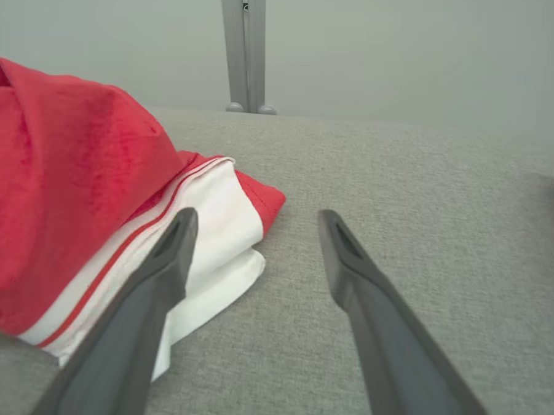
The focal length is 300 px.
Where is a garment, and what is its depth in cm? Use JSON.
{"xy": [37, 199], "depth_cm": 13.2}
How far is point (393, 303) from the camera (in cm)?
7.0
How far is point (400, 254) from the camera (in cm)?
19.2
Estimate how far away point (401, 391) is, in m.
0.056
